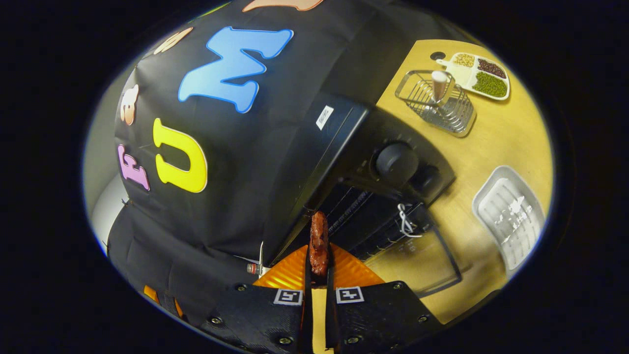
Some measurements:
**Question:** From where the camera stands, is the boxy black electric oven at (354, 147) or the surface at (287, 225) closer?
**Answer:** The boxy black electric oven at (354, 147)

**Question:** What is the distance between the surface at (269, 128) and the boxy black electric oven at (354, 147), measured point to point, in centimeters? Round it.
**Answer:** 37 cm

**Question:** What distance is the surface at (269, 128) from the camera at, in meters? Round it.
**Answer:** 0.42 m

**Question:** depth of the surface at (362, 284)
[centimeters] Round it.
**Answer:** 7 cm

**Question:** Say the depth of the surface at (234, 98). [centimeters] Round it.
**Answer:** 34 cm

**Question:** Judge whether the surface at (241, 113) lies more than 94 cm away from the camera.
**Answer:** Nope

